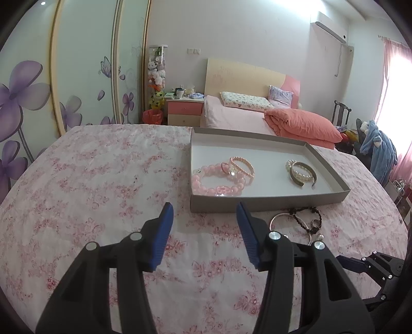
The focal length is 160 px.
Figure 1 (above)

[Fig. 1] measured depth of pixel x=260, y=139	37.4 centimeters
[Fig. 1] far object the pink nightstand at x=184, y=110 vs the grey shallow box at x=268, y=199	the pink nightstand
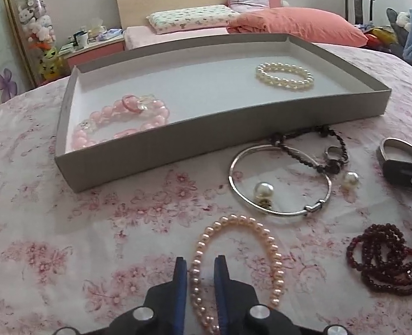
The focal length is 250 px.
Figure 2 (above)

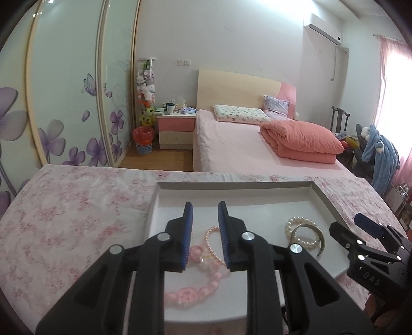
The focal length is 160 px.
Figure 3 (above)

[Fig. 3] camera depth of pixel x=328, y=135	104.8 centimeters
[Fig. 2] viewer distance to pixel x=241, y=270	12.3 centimeters
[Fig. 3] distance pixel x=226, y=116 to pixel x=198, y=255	164.2 centimeters
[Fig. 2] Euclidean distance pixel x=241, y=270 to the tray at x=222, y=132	9.5 centimeters
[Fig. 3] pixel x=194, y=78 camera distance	184.0 centimeters
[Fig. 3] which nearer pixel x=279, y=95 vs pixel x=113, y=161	pixel x=113, y=161
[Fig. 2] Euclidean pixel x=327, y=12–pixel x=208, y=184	159.4 centimeters
